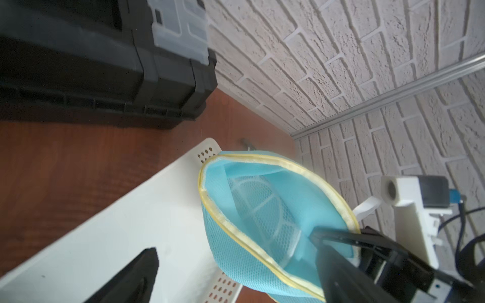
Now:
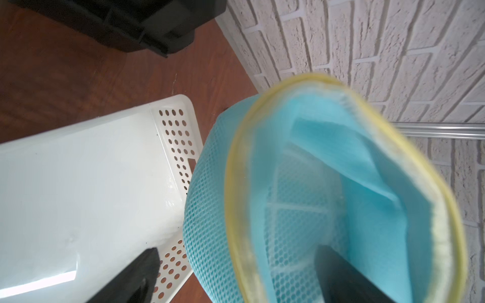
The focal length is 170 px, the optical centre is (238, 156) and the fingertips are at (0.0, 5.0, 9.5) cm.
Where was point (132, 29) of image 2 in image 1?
[177, 114]
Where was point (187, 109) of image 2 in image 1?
[214, 145]
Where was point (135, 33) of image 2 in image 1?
[178, 115]
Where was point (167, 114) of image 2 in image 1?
[203, 154]
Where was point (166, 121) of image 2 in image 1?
[203, 159]
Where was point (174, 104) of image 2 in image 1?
[205, 146]
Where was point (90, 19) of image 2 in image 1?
[160, 118]
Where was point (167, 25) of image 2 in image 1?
[193, 104]
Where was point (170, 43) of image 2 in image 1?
[195, 112]
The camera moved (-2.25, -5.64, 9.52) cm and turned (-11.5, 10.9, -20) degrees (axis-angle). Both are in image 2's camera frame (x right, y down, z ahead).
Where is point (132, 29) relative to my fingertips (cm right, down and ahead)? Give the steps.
In image 1: (177, 114)
Lens distortion: small, but non-square pixels can throw off triangulation
Depth ≈ 15.2 cm
Right of the camera ≈ -9.4 cm
Down from the camera ≈ -10.7 cm
Offset = (right, down, depth) - fingertips = (-9.4, -10.7, 15.2) - (0.0, 5.0, 9.5) = (-9.4, -15.7, 5.7) cm
If I closed now, would that point be between the fingertips? no
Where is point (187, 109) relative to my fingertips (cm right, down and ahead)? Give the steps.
In image 1: (214, 145)
Lens distortion: small, but non-square pixels can throw off triangulation
Depth ≈ 23.7 cm
Right of the camera ≈ -7.1 cm
Down from the camera ≈ -6.1 cm
Offset = (right, down, depth) - fingertips = (-7.1, -6.1, 23.7) - (0.0, 5.0, 9.5) = (-7.1, -11.1, 14.2) cm
If I closed now, would that point be between the fingertips? no
